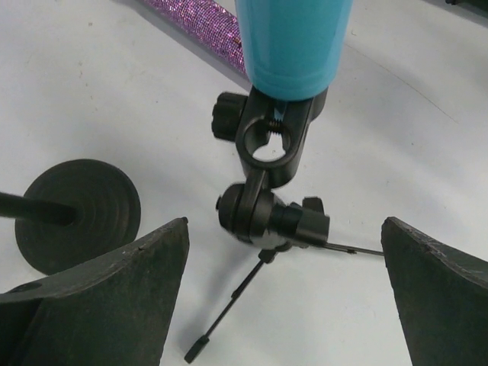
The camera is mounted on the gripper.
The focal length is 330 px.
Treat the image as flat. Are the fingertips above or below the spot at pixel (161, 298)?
Above
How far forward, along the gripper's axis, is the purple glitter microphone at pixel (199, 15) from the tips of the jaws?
22.9 centimeters
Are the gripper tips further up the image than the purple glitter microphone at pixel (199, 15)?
No
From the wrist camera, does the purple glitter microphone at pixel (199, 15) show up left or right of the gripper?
Left
